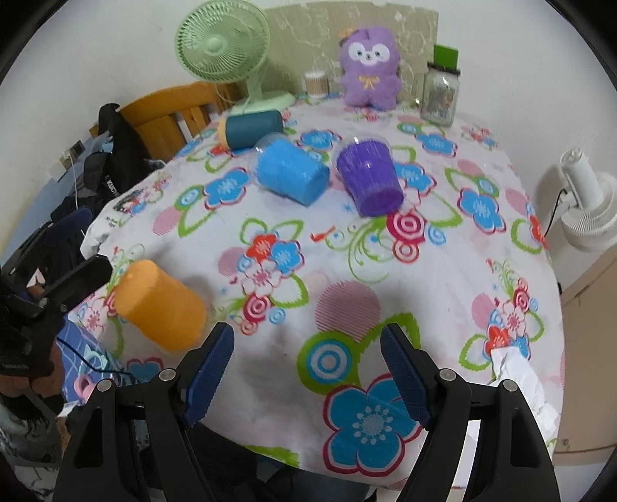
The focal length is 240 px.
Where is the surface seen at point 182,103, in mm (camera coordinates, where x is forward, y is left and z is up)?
(592, 424, 551)

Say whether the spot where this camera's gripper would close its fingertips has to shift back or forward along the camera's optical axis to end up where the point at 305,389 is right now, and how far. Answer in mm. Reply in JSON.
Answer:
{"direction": "forward", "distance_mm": 48}

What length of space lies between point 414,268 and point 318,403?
0.156 m

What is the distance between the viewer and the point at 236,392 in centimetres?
18.0

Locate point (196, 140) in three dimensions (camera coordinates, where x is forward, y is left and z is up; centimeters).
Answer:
(46.4, 26.2, 29.3)

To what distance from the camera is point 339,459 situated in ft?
0.459

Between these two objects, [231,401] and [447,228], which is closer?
[231,401]

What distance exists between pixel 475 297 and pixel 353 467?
0.195 m

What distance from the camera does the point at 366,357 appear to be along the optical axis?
185 mm

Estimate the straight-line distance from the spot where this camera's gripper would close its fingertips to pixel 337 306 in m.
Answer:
0.089

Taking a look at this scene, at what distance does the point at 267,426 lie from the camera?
0.531 ft

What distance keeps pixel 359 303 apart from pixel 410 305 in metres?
0.049

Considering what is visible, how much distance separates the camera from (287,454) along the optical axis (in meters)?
0.147

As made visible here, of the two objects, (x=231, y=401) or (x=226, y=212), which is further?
(x=226, y=212)

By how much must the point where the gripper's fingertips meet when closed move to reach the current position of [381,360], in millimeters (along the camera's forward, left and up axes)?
(53, -62, -44)

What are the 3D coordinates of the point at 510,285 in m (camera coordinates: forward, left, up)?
(0.194, -0.230, -0.023)

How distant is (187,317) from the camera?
18.5 centimetres

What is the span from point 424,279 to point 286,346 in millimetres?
148

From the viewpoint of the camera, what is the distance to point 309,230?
26.6 cm

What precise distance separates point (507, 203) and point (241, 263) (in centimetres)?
38.7

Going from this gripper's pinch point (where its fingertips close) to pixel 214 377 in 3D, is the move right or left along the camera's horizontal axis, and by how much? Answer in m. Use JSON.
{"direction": "left", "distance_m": 0.040}

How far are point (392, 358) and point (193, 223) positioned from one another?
301 mm

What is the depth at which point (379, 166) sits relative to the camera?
23.0 centimetres

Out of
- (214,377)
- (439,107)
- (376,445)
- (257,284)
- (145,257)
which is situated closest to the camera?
(214,377)

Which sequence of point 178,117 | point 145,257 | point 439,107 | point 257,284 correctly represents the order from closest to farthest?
point 257,284 < point 145,257 < point 439,107 < point 178,117

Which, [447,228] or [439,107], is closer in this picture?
[447,228]

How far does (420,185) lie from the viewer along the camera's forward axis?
28.9cm
